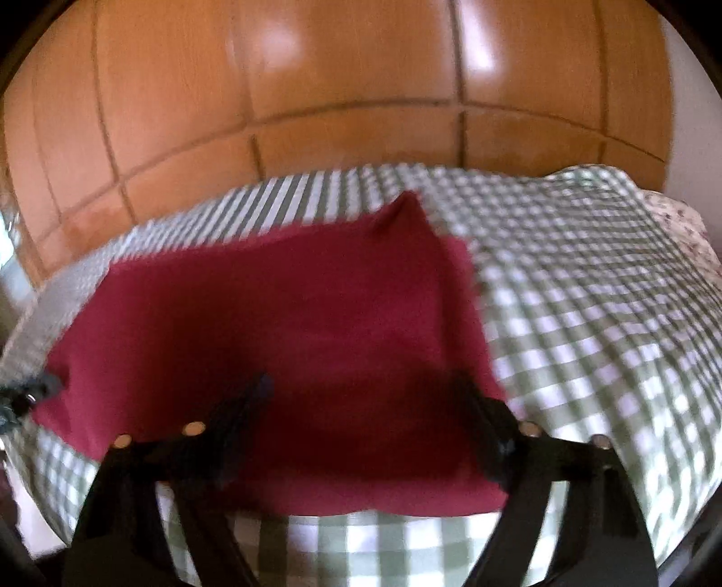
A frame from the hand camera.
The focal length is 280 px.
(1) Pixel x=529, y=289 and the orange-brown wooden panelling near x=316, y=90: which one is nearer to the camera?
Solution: pixel x=529, y=289
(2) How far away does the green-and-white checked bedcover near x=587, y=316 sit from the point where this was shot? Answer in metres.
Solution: 0.160 m
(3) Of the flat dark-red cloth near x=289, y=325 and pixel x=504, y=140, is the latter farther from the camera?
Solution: yes
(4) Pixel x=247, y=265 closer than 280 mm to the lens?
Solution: yes
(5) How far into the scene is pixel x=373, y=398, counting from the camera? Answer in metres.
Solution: 0.129 m
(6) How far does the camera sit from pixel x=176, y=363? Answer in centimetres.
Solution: 15.5 cm
